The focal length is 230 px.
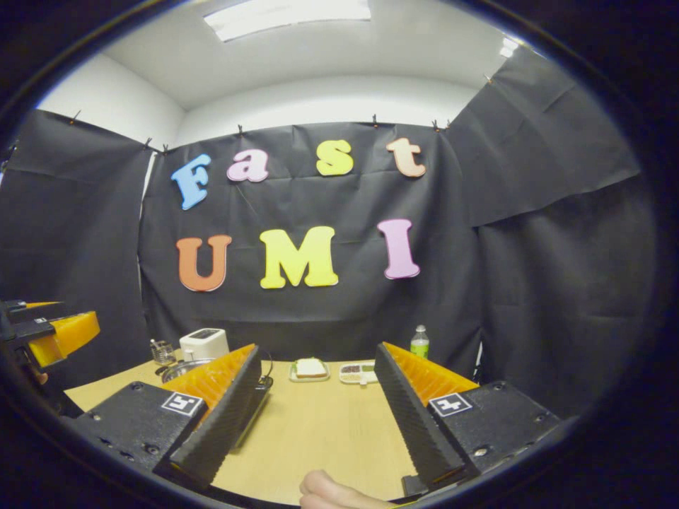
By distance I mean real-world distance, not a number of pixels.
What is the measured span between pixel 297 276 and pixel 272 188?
0.528 meters

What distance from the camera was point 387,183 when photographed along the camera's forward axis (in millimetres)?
1104

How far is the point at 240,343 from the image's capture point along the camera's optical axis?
3.106 ft

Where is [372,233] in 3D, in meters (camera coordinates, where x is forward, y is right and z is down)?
(1.075, 0.158, -0.112)

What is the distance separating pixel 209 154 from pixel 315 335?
1.229 m

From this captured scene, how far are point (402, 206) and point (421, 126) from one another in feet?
2.330

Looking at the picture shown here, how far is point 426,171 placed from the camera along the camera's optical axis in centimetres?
111.3

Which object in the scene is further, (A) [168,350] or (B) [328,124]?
(B) [328,124]

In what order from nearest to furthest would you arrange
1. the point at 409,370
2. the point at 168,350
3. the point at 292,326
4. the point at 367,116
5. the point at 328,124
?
the point at 409,370, the point at 168,350, the point at 292,326, the point at 328,124, the point at 367,116

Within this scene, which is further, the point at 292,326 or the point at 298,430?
the point at 292,326

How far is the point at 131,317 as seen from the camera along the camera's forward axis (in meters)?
0.715

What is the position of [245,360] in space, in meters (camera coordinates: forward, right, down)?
(0.116, -0.055, 0.073)

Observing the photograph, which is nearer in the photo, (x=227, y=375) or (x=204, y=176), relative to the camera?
(x=227, y=375)

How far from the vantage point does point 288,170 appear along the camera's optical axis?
3.707 feet

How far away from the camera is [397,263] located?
1035mm

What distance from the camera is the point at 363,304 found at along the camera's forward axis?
100.7 cm

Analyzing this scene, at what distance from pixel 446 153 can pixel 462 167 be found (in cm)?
14.5

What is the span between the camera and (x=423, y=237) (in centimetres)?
105.3

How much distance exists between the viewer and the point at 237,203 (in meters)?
1.036

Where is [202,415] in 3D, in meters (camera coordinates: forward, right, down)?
(0.054, -0.050, 0.071)

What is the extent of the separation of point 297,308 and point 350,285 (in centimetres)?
27.0

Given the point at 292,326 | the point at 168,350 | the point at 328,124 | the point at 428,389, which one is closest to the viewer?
the point at 428,389

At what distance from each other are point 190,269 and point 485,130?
165.7 cm
